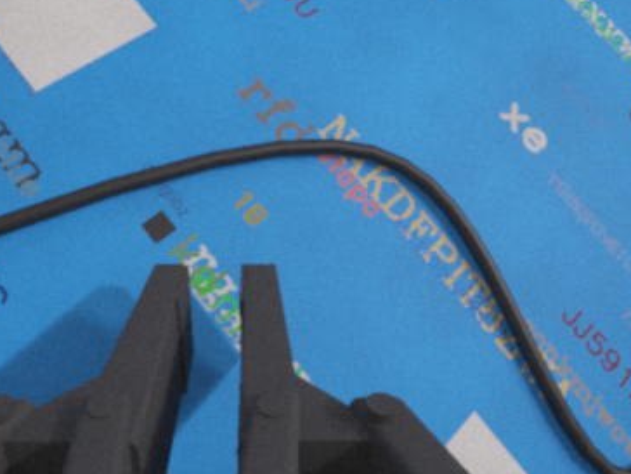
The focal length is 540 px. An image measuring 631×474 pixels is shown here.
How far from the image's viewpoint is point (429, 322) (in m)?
0.157

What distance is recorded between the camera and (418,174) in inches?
6.41

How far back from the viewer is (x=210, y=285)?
0.456 ft

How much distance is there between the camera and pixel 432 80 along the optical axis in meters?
0.180

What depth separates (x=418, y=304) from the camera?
0.158 m

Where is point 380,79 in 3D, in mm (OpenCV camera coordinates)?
(20, -50, 173)

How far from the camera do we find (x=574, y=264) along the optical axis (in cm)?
17.9

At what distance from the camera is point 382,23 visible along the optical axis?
179 millimetres

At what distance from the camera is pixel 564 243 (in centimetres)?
18.0

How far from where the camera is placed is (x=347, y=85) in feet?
0.552
